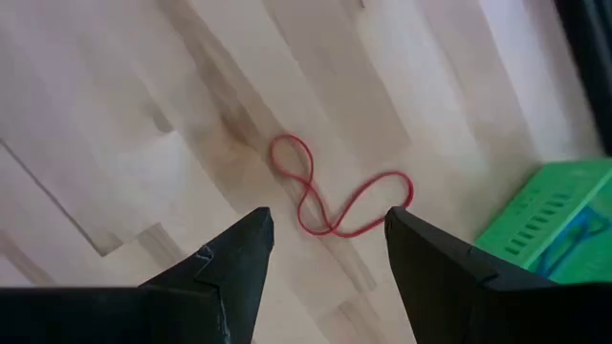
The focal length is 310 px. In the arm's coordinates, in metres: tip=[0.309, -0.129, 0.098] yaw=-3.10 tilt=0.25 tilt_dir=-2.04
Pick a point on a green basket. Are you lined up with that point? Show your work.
Green basket: pixel (555, 225)
Going straight down, the gripper lands at: (300, 176)
Error right in the picture ≈ 0.158 m
Error up in the picture ≈ -0.027 m
Picture right, in the arm's axes = (cos(yaw), sin(yaw)) = (cos(-3.10), sin(-3.10)) = (-0.999, -0.042)
Picture up, in the arm's axes = (-sin(yaw), cos(yaw)) = (0.042, -0.999)
Move = error right * picture right + error up * picture up = 0.158 * (-0.999, -0.042) + (-0.027) * (0.042, -0.999) = (-0.159, 0.020) m
New position = tip + move = (0.309, -0.129) + (-0.159, 0.020) = (0.150, -0.109) m
Length of the move = sqrt((-0.159)^2 + 0.020^2) = 0.160 m
Lined up (within 0.02 m)? 0.160 >= 0.02, so no
